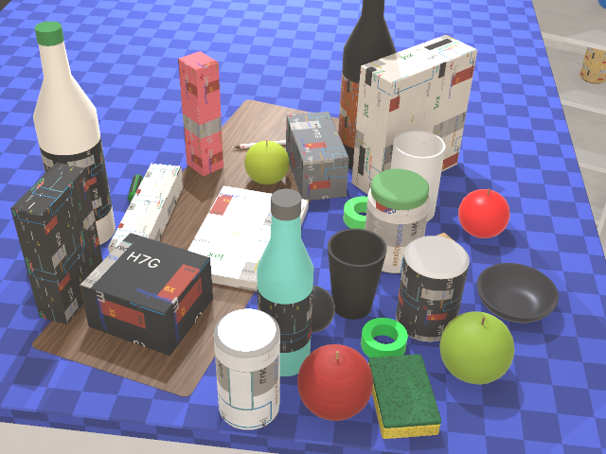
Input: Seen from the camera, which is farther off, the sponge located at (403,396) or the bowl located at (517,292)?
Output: the bowl
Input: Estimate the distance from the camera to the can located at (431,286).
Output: 87.0 centimetres
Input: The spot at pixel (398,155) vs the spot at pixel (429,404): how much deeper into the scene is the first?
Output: 22.7 centimetres
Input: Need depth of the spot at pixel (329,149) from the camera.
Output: 112.2 centimetres
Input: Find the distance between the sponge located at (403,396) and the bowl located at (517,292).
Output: 25.2 centimetres
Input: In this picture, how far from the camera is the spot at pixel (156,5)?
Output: 168.2 centimetres
